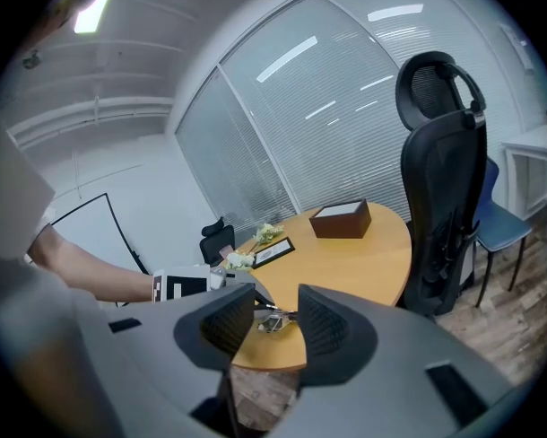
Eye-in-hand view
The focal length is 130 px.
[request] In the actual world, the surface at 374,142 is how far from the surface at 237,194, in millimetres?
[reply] approximately 1239 millimeters
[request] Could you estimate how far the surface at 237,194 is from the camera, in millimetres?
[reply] approximately 1362 millimeters
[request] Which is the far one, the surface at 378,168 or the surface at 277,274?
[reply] the surface at 378,168
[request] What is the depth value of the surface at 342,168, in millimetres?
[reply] approximately 796 millimeters
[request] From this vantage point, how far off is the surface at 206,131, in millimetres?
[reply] approximately 1197 millimeters
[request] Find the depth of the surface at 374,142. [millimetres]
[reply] approximately 634 millimeters
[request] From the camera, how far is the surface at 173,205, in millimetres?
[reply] approximately 1443 millimeters
